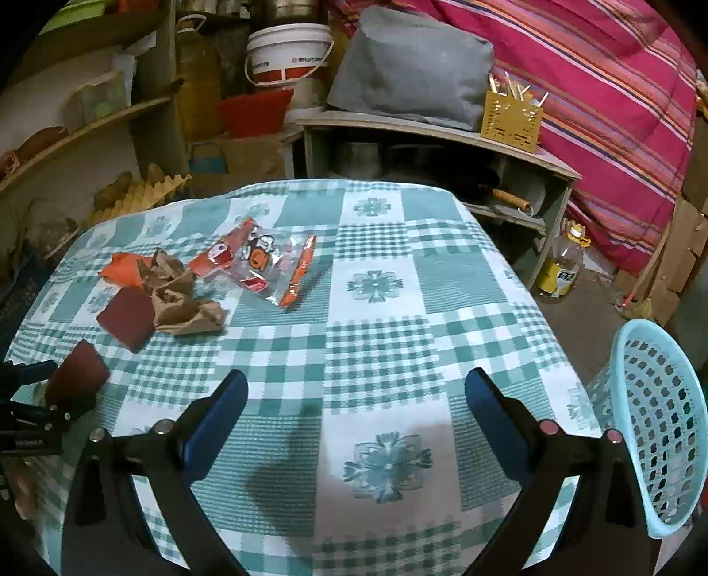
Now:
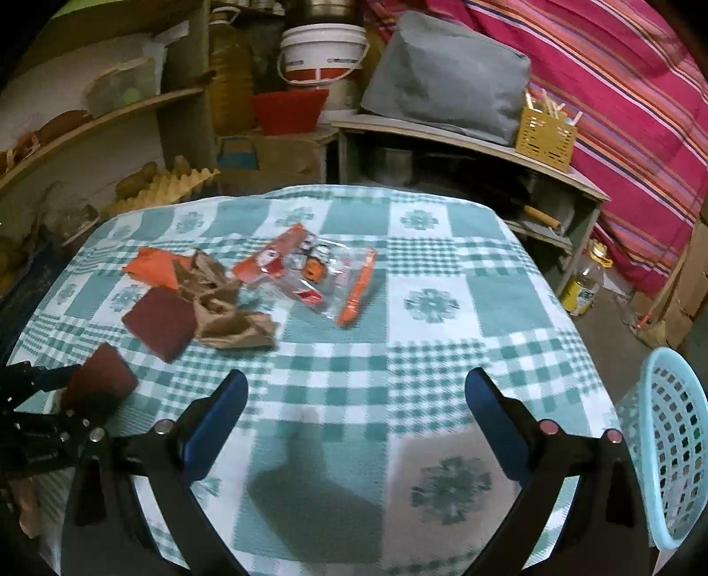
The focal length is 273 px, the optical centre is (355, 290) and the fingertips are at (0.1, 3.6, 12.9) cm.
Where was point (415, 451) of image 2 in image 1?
[350, 426]
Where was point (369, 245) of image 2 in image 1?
[316, 233]
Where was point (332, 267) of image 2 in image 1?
[275, 255]
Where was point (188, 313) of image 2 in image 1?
[149, 307]
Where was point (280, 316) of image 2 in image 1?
[231, 304]
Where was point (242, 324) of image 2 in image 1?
[192, 311]
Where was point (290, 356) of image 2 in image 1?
[237, 339]
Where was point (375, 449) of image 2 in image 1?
[309, 424]
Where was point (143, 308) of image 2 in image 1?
[115, 307]
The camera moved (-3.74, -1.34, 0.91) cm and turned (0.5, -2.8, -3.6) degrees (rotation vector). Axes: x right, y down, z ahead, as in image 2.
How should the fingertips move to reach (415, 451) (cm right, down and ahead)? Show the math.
Same point in image 1: (350, 426)
Lens distortion: too large to triangulate
Depth: about 14.0 cm
Right of the camera: about 3.6 cm
Down from the camera: about 9.6 cm
Offset = (right, down, depth) - fingertips = (3.6, 9.6, 14.0) - (0.1, 3.6, 12.9) = (3.5, 6.0, 1.1) cm
Between the fingers? no
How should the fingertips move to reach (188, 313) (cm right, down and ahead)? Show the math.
Same point in image 1: (149, 307)
Lens distortion: too large to triangulate
Depth: about 20.0 cm
Right of the camera: about -14.2 cm
Down from the camera: about 2.0 cm
Offset = (right, down, depth) - fingertips = (-14.2, 2.0, 20.0) - (0.1, 3.6, 12.9) = (-14.3, -1.6, 7.1) cm
Between the fingers? no
